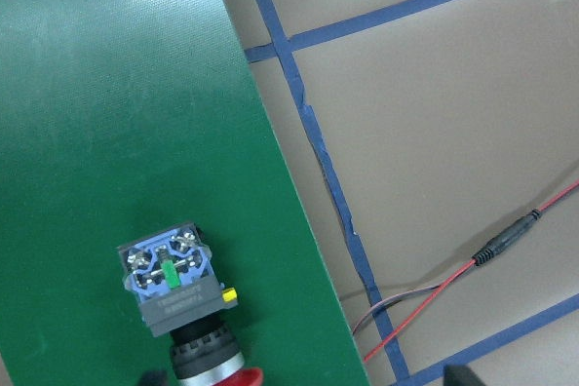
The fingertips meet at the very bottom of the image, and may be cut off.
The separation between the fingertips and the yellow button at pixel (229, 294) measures 5 cm.
